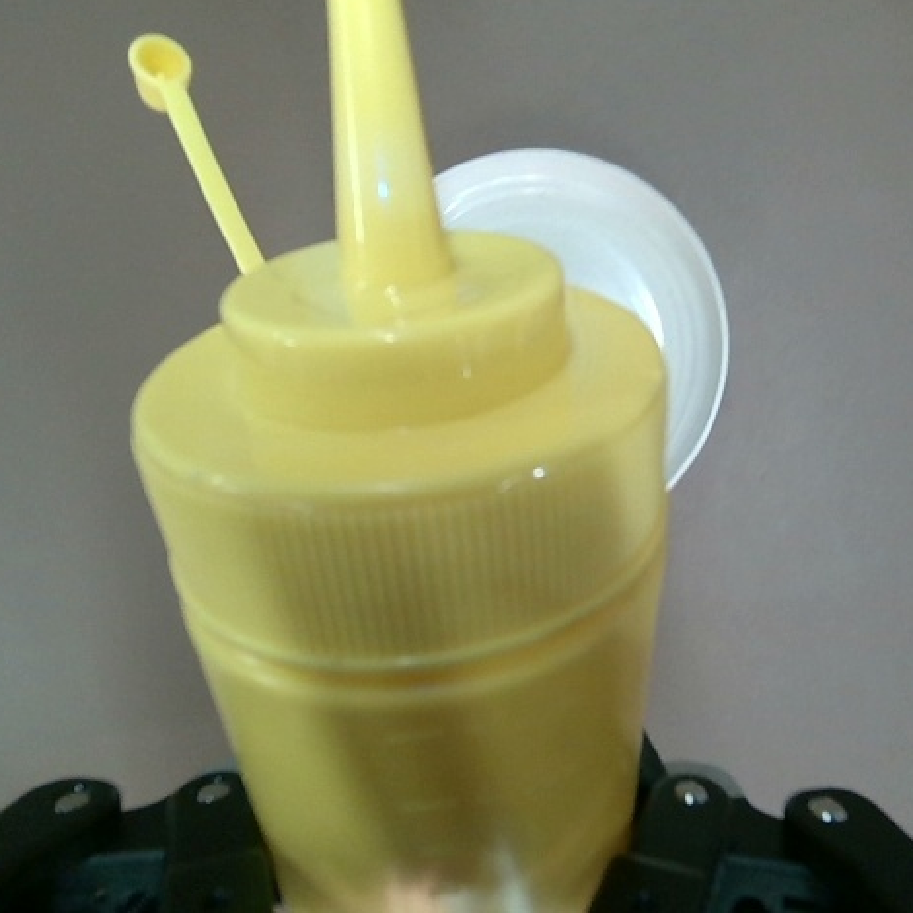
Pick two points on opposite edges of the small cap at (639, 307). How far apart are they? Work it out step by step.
Actual span ~ 16.3 cm
Endpoints: (506, 151), (719, 402)
Span in pixels = sqrt((719 - 506)**2 + (402 - 151)**2) = 329 px
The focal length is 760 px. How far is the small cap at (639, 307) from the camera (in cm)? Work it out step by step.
Distance = focal length * actual span / span in pixels = 760 * 16.3 / 329 = 37.7 cm
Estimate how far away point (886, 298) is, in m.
0.375
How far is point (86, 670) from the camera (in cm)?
43.9
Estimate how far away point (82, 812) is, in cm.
10.4
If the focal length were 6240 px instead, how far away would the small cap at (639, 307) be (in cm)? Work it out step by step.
Distance = focal length * actual span / span in pixels = 6240 * 16.3 / 329 = 309.2 cm
